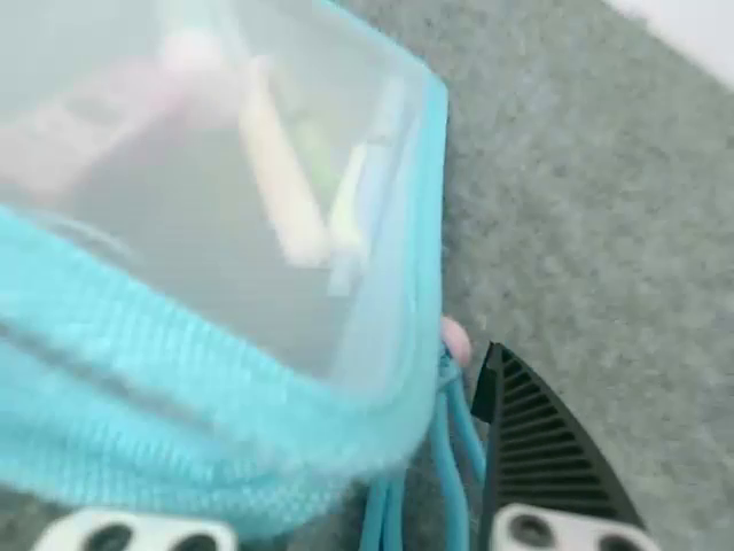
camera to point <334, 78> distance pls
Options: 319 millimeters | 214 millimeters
214 millimeters

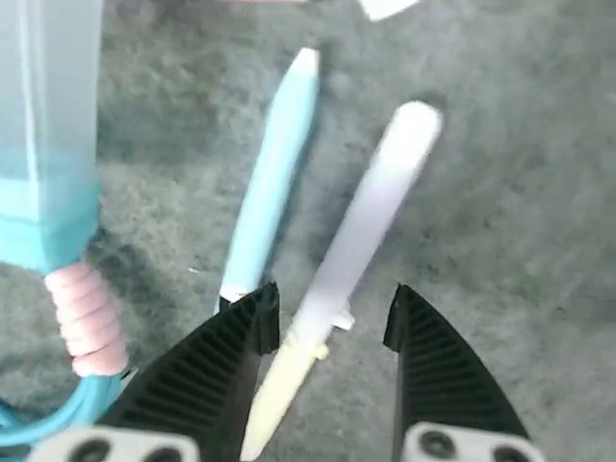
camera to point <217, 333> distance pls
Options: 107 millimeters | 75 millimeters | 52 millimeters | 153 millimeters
107 millimeters

